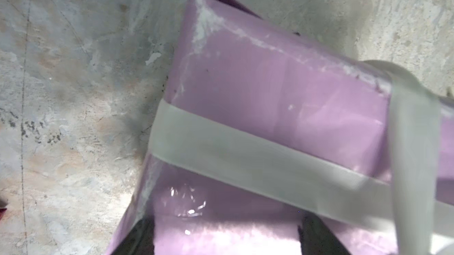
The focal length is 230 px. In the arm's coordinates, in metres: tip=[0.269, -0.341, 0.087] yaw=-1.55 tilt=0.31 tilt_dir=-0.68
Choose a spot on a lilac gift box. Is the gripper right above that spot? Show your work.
Lilac gift box: pixel (275, 97)
Going straight down, the gripper lands at: (225, 224)
Error right in the image ≈ 0.018 m
Error up in the image ≈ 0.050 m
Image right, in the arm's axes = (cos(yaw), sin(yaw)) = (cos(-1.55), sin(-1.55)) = (0.021, -1.000)
Image up, in the arm's axes = (-sin(yaw), cos(yaw)) = (1.000, 0.021)
Move = error right · image right + error up · image up = 0.018 · (0.021, -1.000) + 0.050 · (1.000, 0.021) = (0.050, -0.017) m
Target = tip + move = (0.269, -0.341) + (0.050, -0.017) = (0.319, -0.358) m
Length of the move = √(0.050² + (-0.017)²) = 0.053 m
Lined up (within 0.02 m)? 0.053 ≥ 0.02, so no
